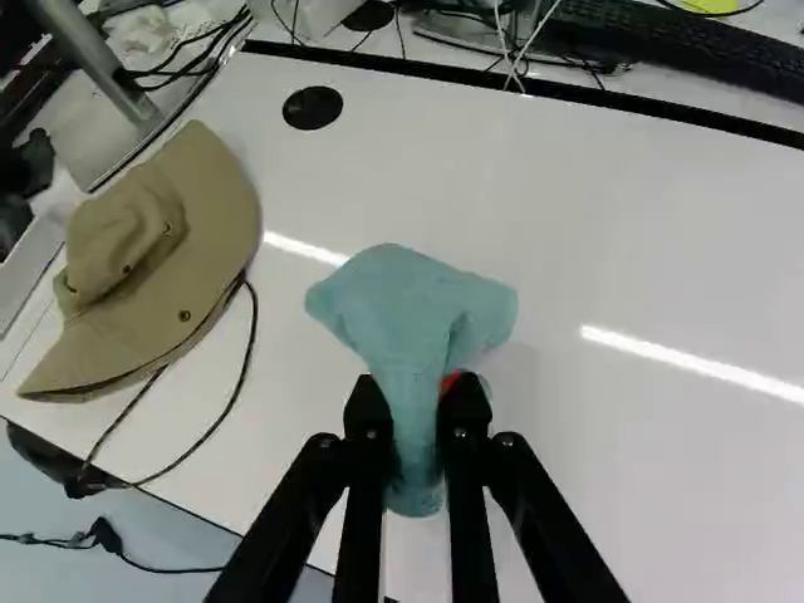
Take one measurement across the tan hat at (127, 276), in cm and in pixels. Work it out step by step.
Real size ~ 18.1 cm
Edges: (76, 208), (183, 350)
Size in pixels = sqrt((183 - 76)**2 + (350 - 208)**2) = 178 px
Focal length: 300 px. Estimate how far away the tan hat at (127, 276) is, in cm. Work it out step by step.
Depth = focal length * real size / size in pixels = 300 * 18.1 / 178 = 30.5 cm
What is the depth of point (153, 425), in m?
0.293
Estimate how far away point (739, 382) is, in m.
0.279
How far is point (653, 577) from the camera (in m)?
0.232
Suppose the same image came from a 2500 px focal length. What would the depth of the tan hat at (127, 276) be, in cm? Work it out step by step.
Depth = focal length * real size / size in pixels = 2500 * 18.1 / 178 = 254.2 cm
